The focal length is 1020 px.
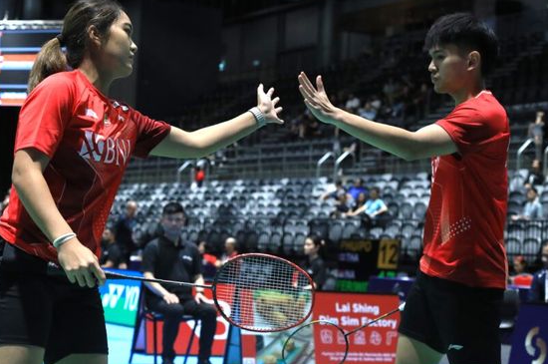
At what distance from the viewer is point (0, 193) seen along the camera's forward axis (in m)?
29.2

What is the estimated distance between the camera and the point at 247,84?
3114cm

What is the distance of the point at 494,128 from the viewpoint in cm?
345

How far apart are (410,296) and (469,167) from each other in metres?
0.55

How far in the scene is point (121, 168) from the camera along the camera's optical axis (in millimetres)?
3039

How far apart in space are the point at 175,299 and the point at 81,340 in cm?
603

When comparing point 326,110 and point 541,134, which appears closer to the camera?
point 326,110

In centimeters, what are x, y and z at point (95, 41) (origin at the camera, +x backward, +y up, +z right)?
(-310, 43, -55)

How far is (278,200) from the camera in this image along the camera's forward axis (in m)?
20.6

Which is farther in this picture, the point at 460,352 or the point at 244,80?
the point at 244,80

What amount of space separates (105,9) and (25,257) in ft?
2.61

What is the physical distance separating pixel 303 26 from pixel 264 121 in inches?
1196

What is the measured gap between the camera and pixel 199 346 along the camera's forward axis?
9127 mm

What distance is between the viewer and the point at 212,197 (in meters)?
22.2

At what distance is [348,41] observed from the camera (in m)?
32.6

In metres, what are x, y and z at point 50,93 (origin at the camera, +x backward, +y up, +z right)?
(-2.85, 0.25, -0.63)

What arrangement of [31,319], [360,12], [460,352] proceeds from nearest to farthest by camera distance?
[31,319] → [460,352] → [360,12]

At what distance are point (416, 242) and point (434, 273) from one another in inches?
458

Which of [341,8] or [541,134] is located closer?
[541,134]

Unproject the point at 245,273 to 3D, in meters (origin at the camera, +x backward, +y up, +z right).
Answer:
(-3.69, -0.33, -0.10)

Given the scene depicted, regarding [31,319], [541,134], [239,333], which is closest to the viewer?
[31,319]

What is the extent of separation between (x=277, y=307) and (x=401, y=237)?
38.7 feet

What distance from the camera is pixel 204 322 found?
29.9 ft
